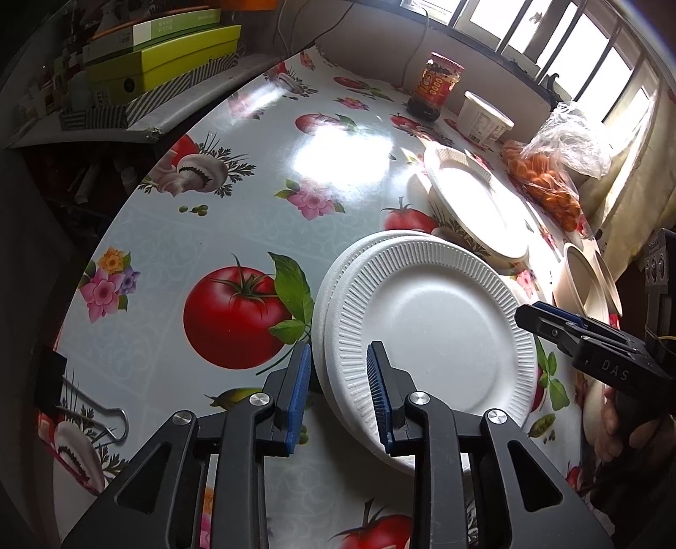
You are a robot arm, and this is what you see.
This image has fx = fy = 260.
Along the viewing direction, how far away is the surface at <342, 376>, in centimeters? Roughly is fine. Approx. 13cm.
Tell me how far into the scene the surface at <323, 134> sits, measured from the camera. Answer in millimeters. Approx. 270mm.
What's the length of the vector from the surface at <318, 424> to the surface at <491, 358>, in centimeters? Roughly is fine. Approx. 14cm.
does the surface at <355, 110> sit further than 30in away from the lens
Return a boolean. False
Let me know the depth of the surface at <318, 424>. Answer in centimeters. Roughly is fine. Approx. 13cm.
